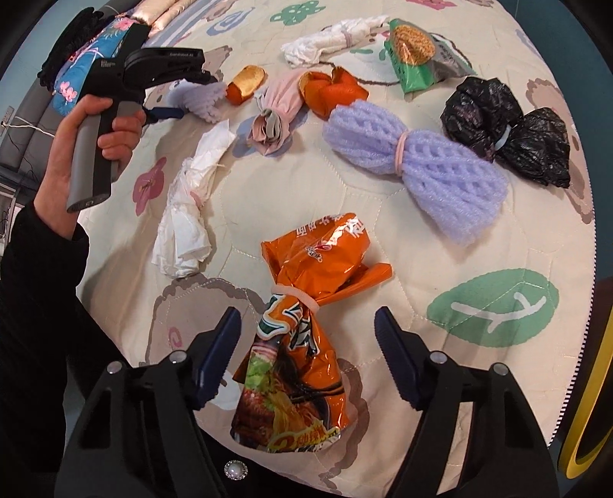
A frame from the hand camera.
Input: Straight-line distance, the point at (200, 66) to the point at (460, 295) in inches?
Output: 12.9
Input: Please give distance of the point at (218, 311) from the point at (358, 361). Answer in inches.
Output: 4.3
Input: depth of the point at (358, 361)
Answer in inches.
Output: 5.3
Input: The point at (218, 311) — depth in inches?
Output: 6.7
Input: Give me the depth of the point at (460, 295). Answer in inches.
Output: 4.9
